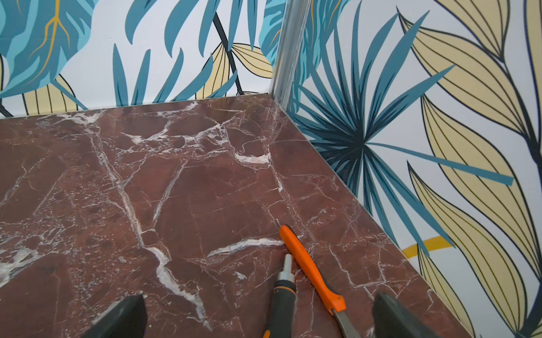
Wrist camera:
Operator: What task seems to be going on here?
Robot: Possibly picking up hand tools
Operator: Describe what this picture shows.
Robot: Two hand tools, one with an orange handle and one with a black and orange handle, lie on a reddish-brown marble-patterned surface beside walls with a leaf pattern.
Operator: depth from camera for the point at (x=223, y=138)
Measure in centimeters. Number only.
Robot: 44.3
